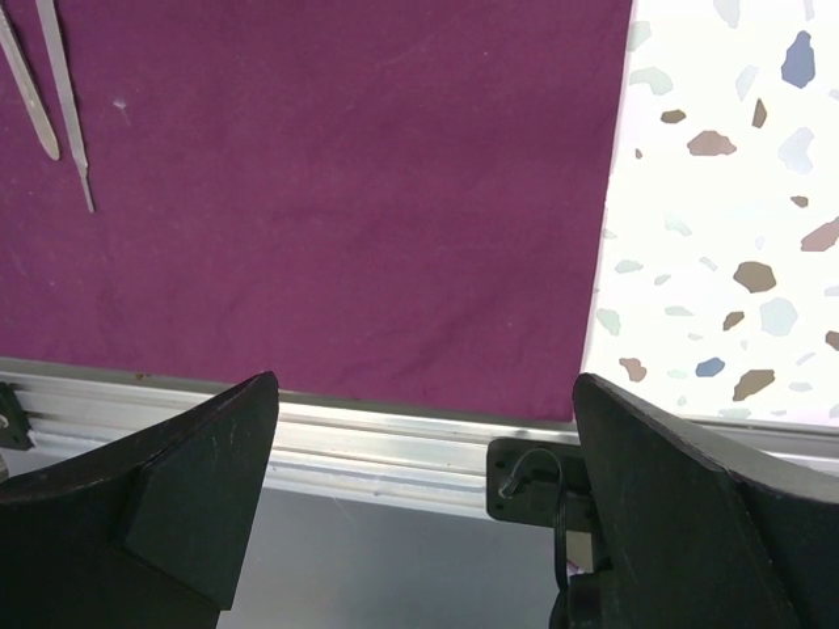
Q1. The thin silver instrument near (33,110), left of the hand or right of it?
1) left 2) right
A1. 1

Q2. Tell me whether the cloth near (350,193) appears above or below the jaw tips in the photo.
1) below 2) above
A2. 2

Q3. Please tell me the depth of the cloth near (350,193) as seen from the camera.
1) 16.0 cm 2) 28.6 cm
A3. 2

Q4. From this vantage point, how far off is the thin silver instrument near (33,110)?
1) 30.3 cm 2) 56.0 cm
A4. 1

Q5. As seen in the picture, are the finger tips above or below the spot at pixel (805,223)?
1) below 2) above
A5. 1

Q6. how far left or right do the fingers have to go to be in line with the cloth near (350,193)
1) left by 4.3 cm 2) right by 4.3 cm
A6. 1

